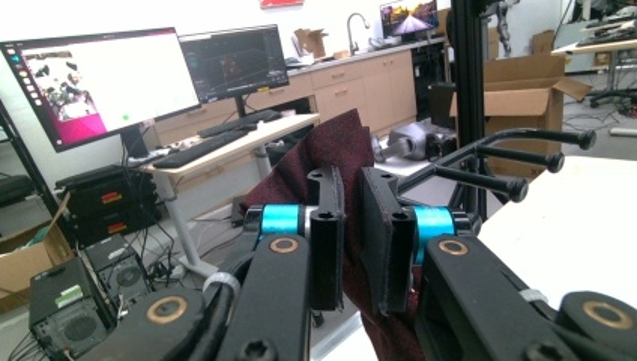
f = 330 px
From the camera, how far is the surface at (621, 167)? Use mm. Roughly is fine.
About 573 mm
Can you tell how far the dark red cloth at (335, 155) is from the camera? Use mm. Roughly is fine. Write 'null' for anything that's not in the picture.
About 126 mm
